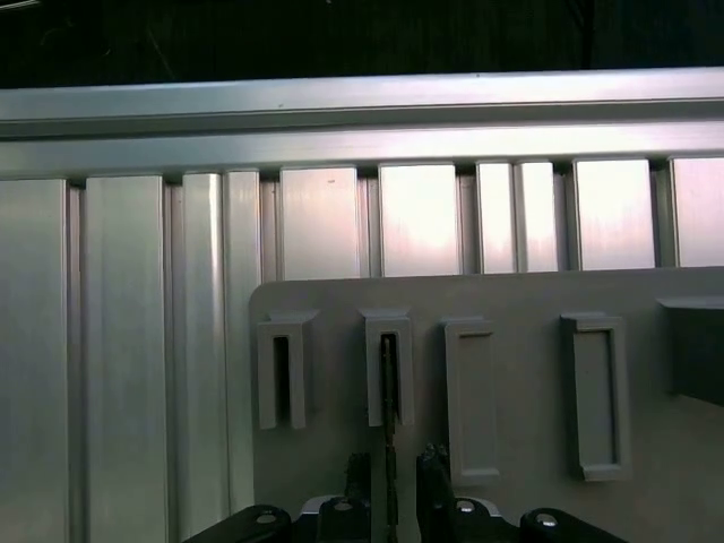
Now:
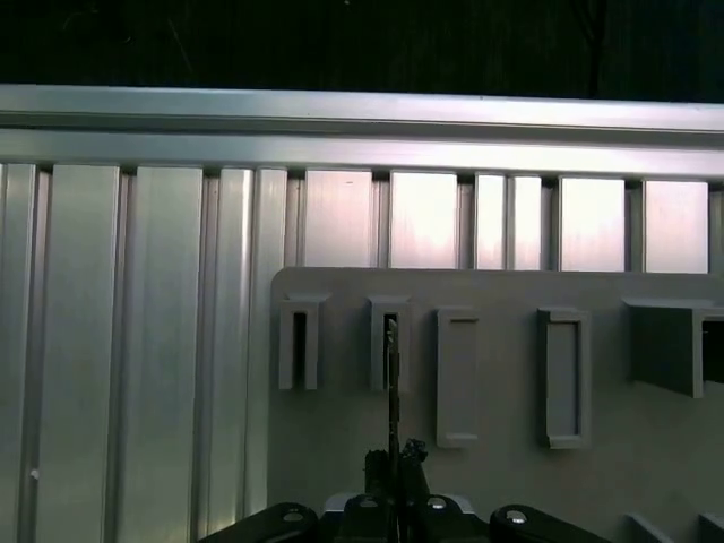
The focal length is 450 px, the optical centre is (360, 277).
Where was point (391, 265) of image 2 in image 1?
[386, 273]
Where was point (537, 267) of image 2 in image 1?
[555, 267]
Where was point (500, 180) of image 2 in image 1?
[505, 168]
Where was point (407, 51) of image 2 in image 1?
[394, 49]
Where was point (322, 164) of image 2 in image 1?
[300, 162]
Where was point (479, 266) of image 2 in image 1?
[487, 270]
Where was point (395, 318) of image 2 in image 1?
[393, 338]
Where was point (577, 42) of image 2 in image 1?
[567, 30]
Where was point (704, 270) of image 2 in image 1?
out of view
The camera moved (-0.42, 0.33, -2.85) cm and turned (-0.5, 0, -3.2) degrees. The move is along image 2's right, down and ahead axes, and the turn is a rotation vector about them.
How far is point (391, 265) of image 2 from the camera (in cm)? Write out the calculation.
Same point in image 1: (386, 273)
Lens distortion: small
Corrected for the turn = (386, 273) rotated by (0.5, 0, 3.2) degrees = (386, 271)
Disparity in y = 271 - 265 = 6 px, too small to triangulate
Estimated depth ≈ 20.6 cm
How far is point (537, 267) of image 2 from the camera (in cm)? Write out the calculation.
Same point in image 1: (555, 267)
Lens distortion: small
Corrected for the turn = (555, 267) rotated by (0.5, 0, 3.2) degrees = (555, 274)
Disparity in x = 555 - 537 = 18 px
Pixels from centre = 555 - 360 = 195 px
Depth = (focal length * move right - pixels from centre * move ahead) / disparity = (450 * (-0.42) - 195 * (-2.85)) / 18 = (-189 - (-555.75)) / 18 = 366.75 / 18 = 20.4 cm
